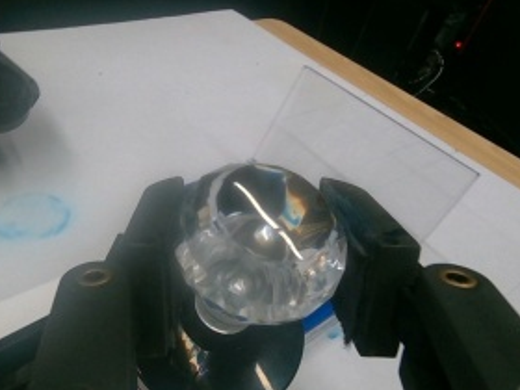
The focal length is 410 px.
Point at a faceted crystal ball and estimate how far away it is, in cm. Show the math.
Position in the image: (260, 251)
Edge pixels: (177, 259), (339, 227)
Size in pixels = √((339 - 177)² + (259 - 227)²) = 165 px
Actual size ≈ 3.5 cm
Distance = focal length × actual size / size in pixels = 410 × 3.5 / 165 = 8.7 cm
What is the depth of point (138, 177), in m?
0.317
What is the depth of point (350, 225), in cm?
8.7
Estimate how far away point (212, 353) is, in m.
0.094
